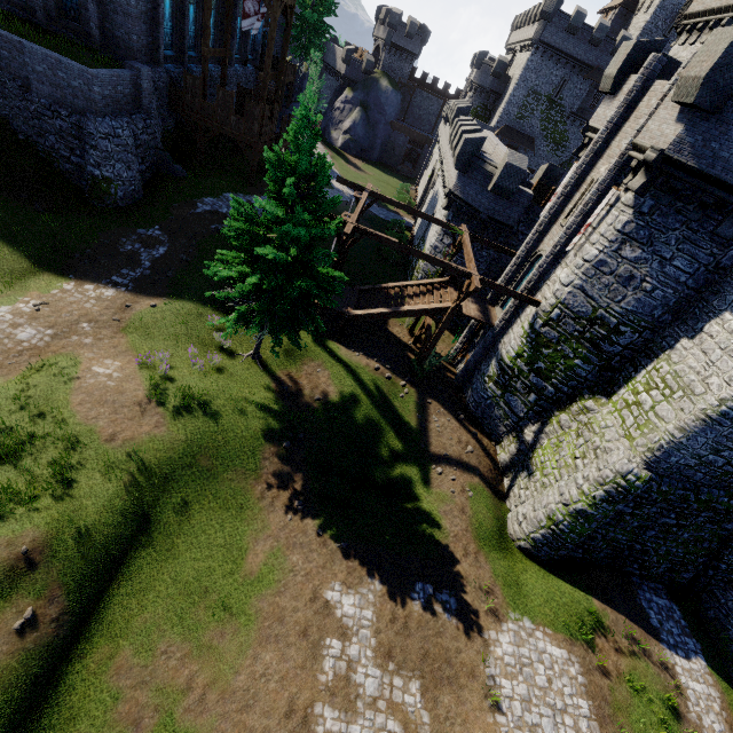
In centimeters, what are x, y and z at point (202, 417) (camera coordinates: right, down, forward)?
(-648, 201, 1445)

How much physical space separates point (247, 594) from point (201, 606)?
1.36 m

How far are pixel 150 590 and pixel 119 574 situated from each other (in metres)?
1.01

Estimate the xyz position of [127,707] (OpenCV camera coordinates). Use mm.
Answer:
(-5976, 8527, 9172)

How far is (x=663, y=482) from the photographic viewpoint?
1345 centimetres

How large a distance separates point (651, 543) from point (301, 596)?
14.0 metres

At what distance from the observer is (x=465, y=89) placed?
176 feet

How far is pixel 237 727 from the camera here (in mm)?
9438

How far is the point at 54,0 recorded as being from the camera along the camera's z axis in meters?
20.0

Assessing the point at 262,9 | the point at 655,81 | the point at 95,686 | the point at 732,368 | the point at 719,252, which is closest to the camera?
the point at 95,686

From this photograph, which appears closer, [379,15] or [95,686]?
[95,686]

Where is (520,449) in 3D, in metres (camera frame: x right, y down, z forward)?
(7.73, 4.17, 18.39)

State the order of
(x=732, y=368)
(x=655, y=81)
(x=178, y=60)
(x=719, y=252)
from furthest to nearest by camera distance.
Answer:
(x=178, y=60) → (x=655, y=81) → (x=719, y=252) → (x=732, y=368)

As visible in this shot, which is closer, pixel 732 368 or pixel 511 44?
pixel 732 368

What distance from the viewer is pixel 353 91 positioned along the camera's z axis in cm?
5541

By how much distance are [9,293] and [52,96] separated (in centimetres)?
1100

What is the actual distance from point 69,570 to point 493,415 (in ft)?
59.8

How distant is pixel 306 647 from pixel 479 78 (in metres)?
64.5

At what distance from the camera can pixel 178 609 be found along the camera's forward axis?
10.8 metres

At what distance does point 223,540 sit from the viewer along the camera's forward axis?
1257 centimetres

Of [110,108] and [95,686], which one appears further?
[110,108]

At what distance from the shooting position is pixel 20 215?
18875 mm

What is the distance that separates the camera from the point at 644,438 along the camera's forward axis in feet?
44.5
